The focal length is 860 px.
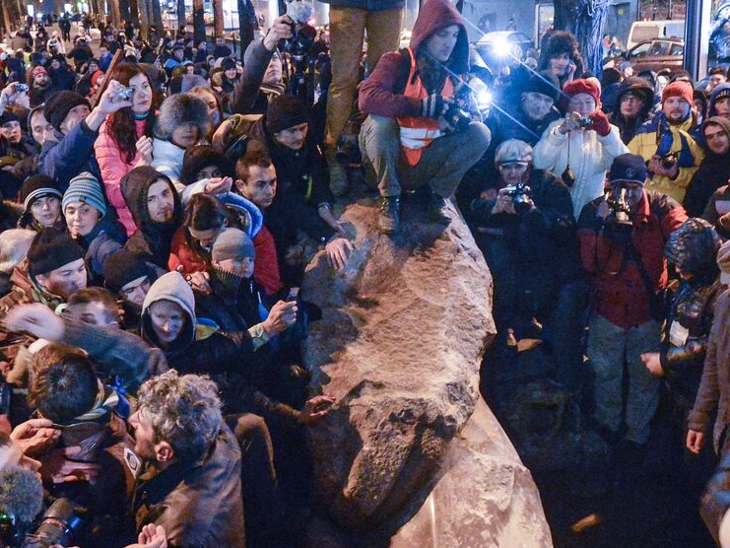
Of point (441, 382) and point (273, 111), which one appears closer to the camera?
point (441, 382)

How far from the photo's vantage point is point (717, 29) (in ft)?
48.1

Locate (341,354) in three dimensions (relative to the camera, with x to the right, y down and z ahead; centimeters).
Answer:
(-12, 43, 456)

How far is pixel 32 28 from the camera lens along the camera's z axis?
48517mm

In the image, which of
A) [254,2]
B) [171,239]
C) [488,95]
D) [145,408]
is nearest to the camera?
[145,408]

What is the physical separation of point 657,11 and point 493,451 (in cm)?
3512

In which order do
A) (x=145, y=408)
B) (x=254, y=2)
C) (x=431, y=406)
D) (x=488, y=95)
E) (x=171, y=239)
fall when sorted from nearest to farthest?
(x=145, y=408)
(x=431, y=406)
(x=171, y=239)
(x=488, y=95)
(x=254, y=2)

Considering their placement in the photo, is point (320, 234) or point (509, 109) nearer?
point (320, 234)

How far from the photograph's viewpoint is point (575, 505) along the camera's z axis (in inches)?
214

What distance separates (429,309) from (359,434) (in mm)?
804

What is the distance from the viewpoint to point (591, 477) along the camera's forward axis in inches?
222

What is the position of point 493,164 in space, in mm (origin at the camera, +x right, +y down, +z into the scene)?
(889, -759, 5940)

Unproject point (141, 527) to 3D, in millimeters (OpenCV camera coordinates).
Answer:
(-830, 944, 3227)

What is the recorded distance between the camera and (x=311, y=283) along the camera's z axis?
16.1 feet

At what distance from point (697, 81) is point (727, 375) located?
26.8 feet

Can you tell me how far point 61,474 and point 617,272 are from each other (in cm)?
359

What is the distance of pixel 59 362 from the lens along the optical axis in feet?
11.5

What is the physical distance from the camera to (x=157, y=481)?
129 inches

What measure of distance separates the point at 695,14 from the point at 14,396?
34.1 feet

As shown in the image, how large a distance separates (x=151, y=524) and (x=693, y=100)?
653cm

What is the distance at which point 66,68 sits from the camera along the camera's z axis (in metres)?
15.2

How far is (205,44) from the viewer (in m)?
23.2

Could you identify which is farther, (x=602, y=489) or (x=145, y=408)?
(x=602, y=489)
